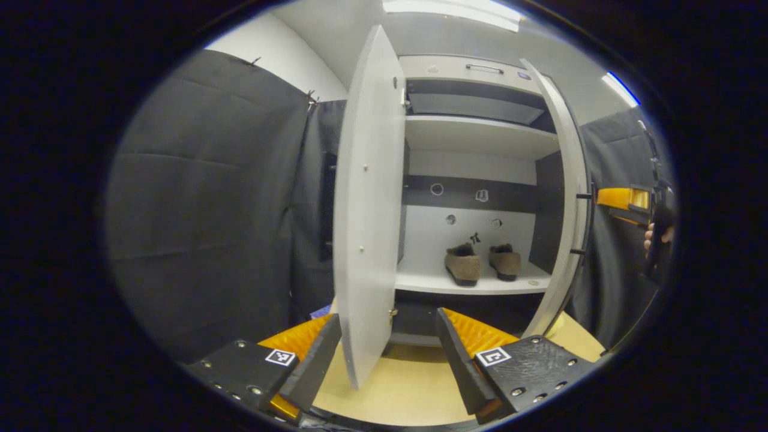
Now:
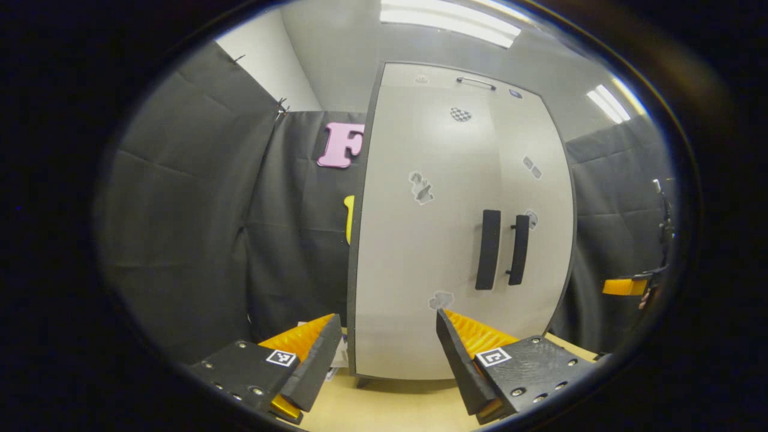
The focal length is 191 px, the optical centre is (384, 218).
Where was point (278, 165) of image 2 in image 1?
[316, 151]
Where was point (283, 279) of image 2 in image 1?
[325, 254]
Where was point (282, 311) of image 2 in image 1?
[323, 285]
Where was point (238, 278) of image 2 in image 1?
[282, 255]
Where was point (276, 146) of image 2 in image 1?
[312, 134]
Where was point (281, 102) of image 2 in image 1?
[310, 94]
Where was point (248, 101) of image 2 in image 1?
[277, 96]
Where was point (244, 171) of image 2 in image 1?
[284, 159]
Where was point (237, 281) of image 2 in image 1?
[281, 258]
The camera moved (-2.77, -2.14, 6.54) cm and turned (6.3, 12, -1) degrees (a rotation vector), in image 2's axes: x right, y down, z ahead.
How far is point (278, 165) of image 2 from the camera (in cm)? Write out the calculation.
Same point in image 1: (316, 151)
Lens distortion: too large to triangulate
Depth by eye ≈ 87.6 cm
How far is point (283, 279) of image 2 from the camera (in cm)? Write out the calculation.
Same point in image 1: (325, 254)
Lens distortion: too large to triangulate
Depth by eye ≈ 78.0 cm
